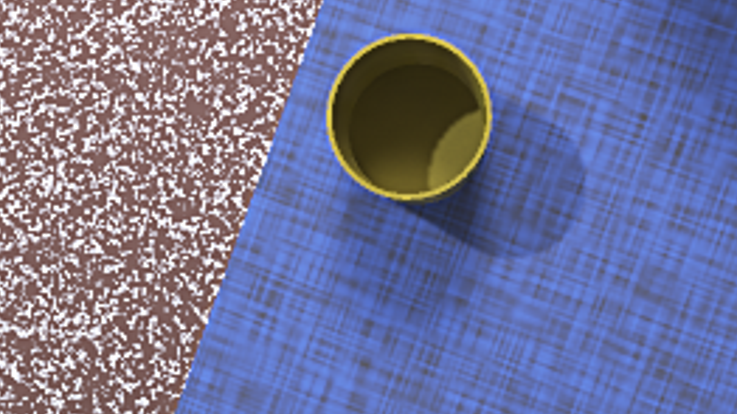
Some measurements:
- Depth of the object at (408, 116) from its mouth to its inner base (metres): 0.04 metres
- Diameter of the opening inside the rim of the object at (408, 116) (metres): 0.05 metres
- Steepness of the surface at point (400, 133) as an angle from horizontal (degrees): 0 deg
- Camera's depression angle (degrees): 83 deg
